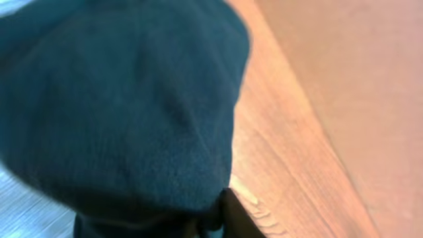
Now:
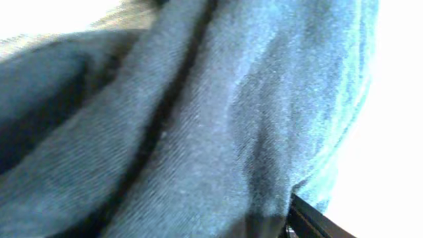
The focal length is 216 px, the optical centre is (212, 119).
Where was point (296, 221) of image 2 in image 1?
on the gripper
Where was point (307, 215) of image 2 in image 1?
on the gripper
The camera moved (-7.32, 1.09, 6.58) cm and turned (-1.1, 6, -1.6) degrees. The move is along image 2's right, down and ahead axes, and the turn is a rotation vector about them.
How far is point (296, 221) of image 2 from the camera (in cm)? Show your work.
Match in image 1: it moves with the camera, so can't triangulate
Estimated depth ≈ 7.4 cm
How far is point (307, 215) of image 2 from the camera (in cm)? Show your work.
Match in image 1: it moves with the camera, so can't triangulate
Estimated depth ≈ 6.7 cm
